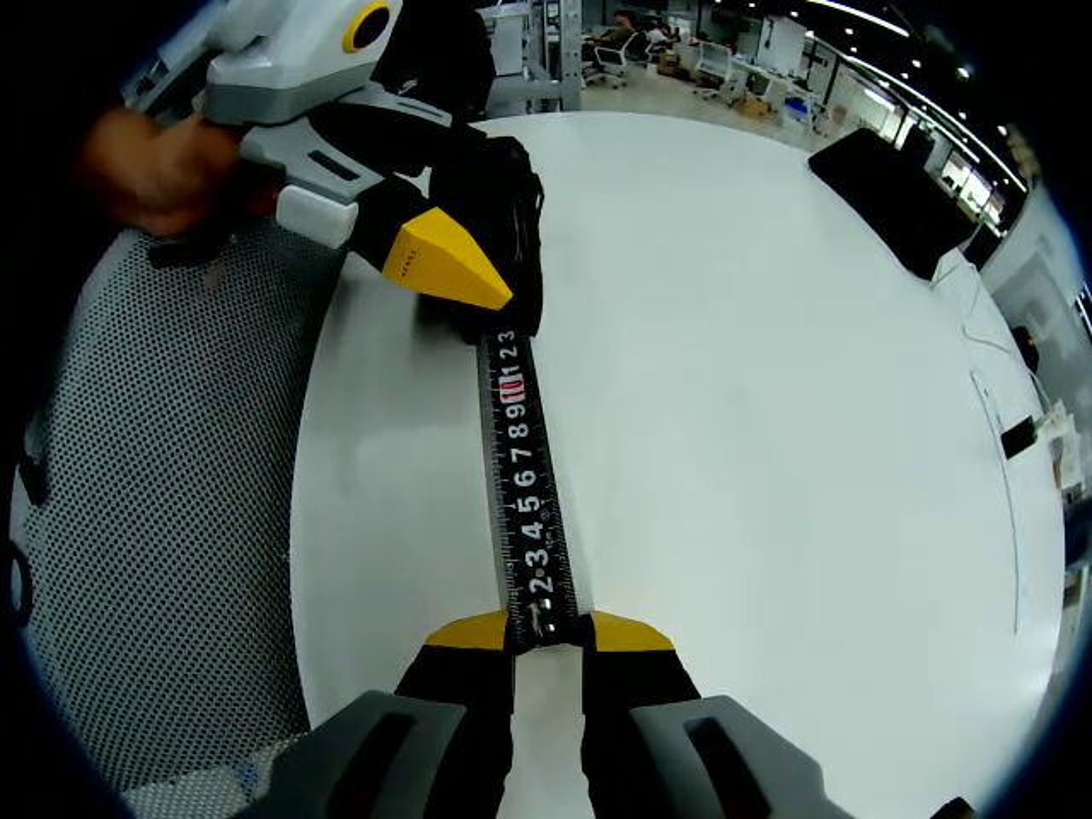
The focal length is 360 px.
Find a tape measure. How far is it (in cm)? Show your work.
Position in the image: (529, 529)
Opposite edges: (492, 494), (554, 486)
Apparent size = √((554 - 492)² + (494 - 486)²) = 63 px
Actual size ≈ 2.2 cm
Distance = focal length × actual size / apparent size = 360 × 2.2 / 63 = 12.6 cm
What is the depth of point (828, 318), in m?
0.18
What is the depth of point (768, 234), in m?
0.21
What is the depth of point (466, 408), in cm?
16.1
